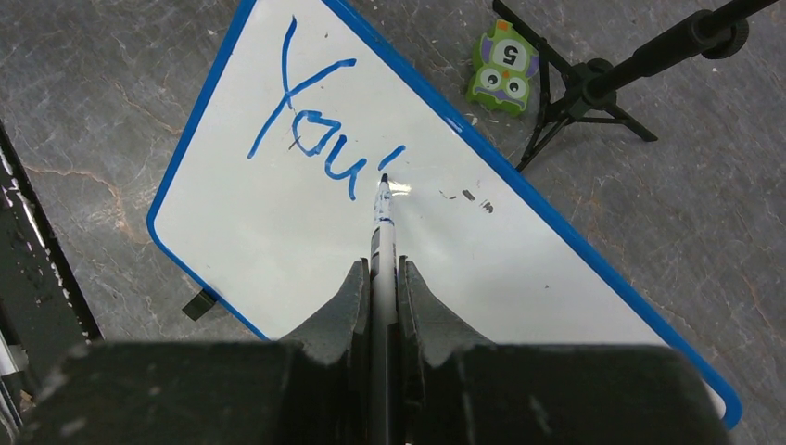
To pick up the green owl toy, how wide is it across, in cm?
5.1
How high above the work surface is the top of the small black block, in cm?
3.2
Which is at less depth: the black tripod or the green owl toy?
black tripod
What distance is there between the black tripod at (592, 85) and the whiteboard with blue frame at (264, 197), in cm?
22.9
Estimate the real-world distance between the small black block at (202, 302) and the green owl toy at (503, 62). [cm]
29.4
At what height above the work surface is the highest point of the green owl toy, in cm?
1.8
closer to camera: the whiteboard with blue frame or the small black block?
whiteboard with blue frame
